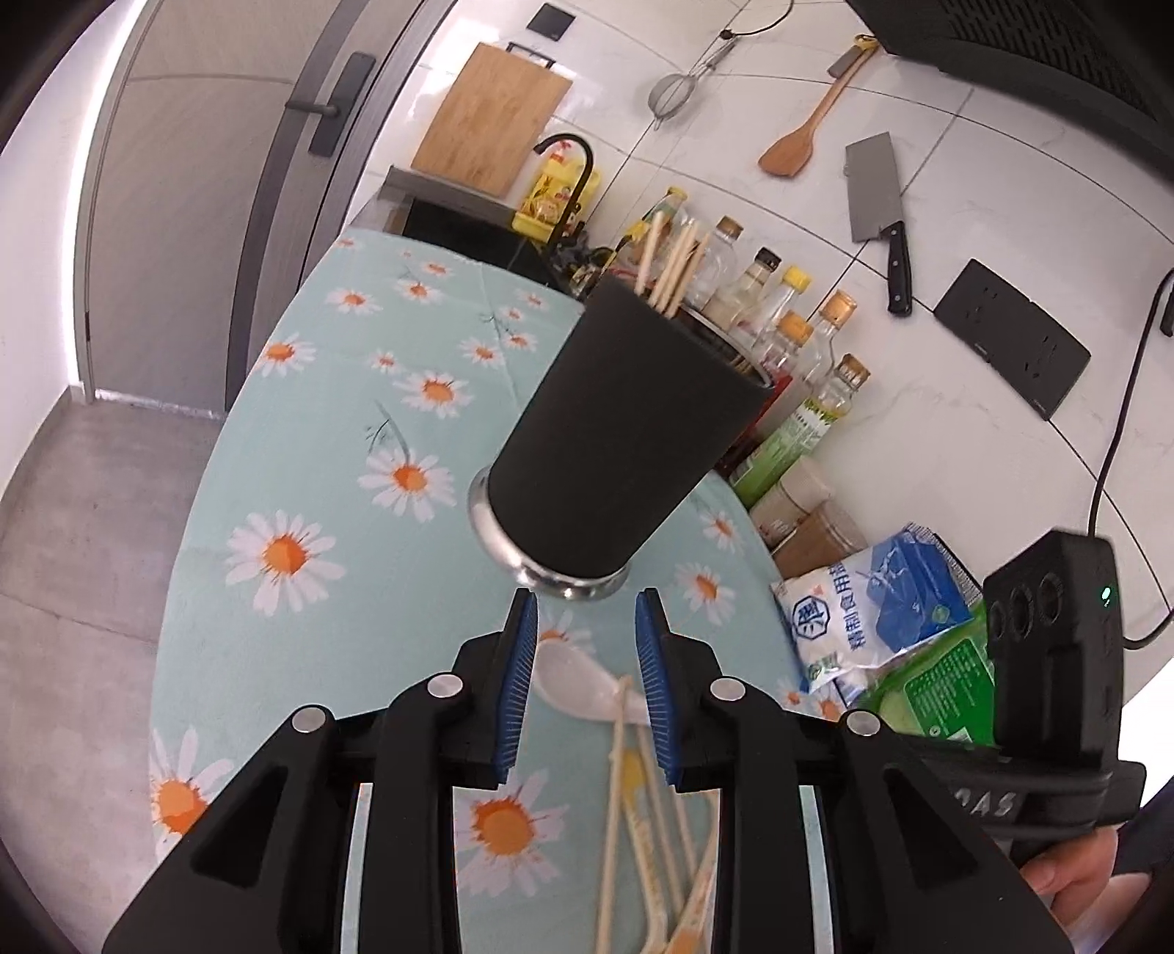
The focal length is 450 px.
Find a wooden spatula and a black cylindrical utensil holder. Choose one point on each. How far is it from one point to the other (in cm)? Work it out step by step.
Wooden spatula: pixel (789, 153), depth ≈ 51.3 cm
Black cylindrical utensil holder: pixel (637, 405), depth ≈ 19.8 cm
Difference in the image plane ≈ 57.0 cm
Depth difference = 51.3 − 19.8 = 31.5 cm
Total distance = √(difference in the image plane² + depth difference²) = √(57.0² + 31.5²) = 65.1 cm
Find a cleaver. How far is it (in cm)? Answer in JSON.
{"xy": [870, 164], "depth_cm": 39.4}
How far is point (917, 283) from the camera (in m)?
0.369
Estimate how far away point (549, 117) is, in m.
0.807
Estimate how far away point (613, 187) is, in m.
0.984
